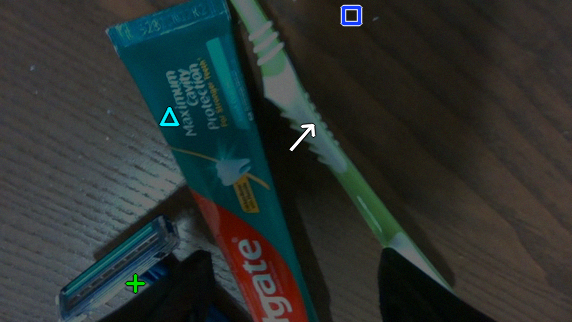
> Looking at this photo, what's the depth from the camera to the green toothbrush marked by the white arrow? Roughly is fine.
The depth of the green toothbrush marked by the white arrow is 9 cm.
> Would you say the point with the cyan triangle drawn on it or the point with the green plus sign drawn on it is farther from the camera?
In terms of distance to the camera, between the point with the cyan triangle drawn on it and the point with the green plus sign drawn on it the larger belongs to the point with the green plus sign drawn on it.
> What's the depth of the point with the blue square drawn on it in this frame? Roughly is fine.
Looking through the camera, the point with the blue square drawn on it is about 9 cm away.
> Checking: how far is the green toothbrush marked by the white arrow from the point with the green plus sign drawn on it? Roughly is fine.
The 3D distance between the green toothbrush marked by the white arrow and the point with the green plus sign drawn on it comes to 9 cm.
